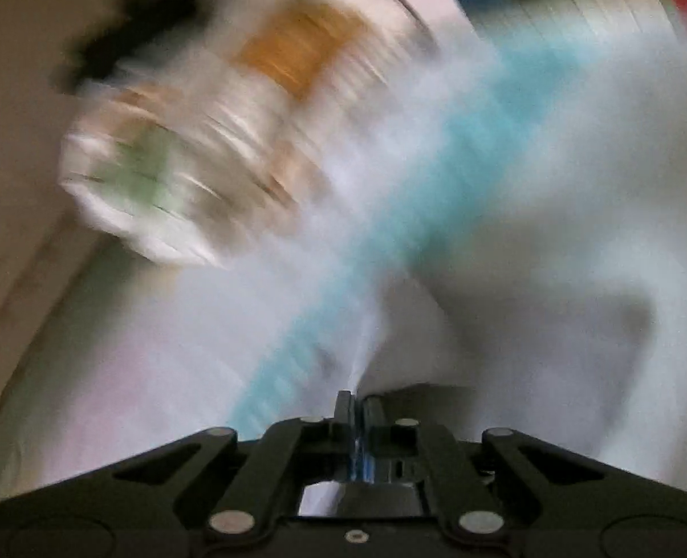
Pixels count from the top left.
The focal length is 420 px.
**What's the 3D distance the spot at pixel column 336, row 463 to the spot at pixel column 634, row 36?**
51.5 cm

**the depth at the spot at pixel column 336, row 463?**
9.6 cm

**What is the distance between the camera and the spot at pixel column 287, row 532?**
5.4 cm

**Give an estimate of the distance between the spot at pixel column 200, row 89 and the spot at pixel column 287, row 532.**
51.2 cm

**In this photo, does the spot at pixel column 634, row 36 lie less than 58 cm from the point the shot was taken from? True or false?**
True

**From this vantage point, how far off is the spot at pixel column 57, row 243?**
118.8 cm

